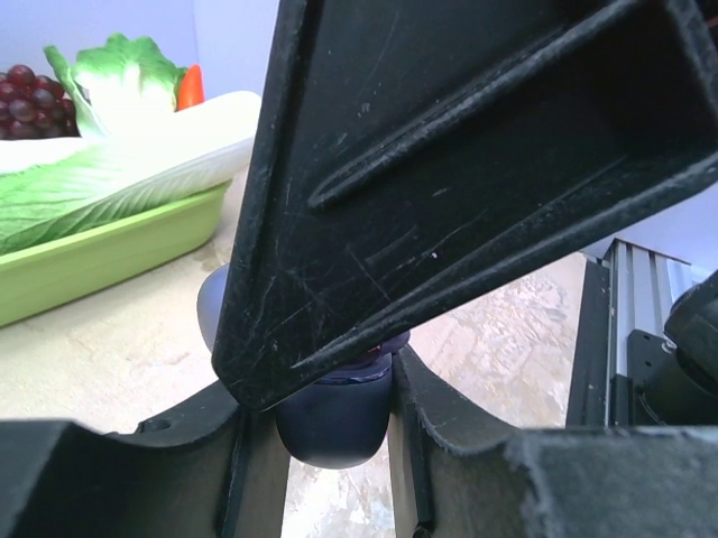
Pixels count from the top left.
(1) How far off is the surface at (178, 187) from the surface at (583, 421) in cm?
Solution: approximately 41.5 cm
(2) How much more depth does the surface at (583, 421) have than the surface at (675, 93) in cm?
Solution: approximately 32.9 cm
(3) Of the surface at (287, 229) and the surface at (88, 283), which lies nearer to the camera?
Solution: the surface at (287, 229)
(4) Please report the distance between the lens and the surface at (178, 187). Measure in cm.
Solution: approximately 39.2 cm
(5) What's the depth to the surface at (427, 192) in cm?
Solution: approximately 6.3 cm
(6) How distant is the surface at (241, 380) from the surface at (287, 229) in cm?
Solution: approximately 2.6 cm
